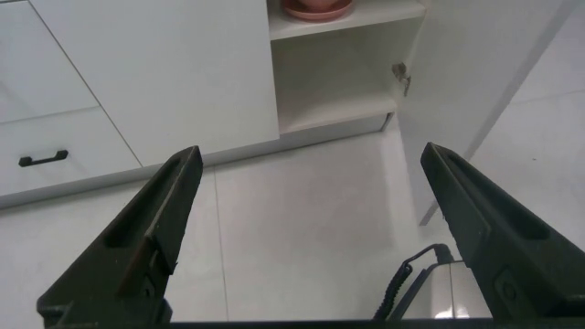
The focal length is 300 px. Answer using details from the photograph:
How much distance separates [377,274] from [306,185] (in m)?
0.306

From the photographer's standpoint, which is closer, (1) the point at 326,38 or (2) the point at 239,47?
(2) the point at 239,47

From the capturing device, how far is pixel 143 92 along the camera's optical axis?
24.98 inches

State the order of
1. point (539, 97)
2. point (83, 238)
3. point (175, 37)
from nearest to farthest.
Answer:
point (175, 37), point (83, 238), point (539, 97)

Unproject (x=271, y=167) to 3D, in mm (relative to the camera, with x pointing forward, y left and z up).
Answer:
(918, 60, -1)

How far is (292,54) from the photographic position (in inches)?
42.58

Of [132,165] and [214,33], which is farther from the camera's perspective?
[132,165]

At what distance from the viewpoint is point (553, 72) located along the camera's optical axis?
1193 millimetres

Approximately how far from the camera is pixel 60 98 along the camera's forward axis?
600mm

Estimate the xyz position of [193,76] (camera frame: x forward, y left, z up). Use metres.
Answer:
(0.634, 0.206, 0.193)

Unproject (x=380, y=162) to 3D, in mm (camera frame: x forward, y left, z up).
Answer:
(921, -277, 16)

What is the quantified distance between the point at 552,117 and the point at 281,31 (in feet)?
3.341

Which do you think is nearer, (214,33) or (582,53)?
(214,33)

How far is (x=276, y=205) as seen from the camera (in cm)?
83.4

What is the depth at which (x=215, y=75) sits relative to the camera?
64.7cm

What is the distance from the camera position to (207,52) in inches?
23.78

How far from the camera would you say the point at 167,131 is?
727mm

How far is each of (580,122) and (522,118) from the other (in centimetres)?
18.6

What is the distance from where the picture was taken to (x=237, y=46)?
610 mm

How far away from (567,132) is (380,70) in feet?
2.186

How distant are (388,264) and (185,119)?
0.599 m

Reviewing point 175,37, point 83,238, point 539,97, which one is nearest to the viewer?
point 175,37

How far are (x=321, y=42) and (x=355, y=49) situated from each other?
137mm
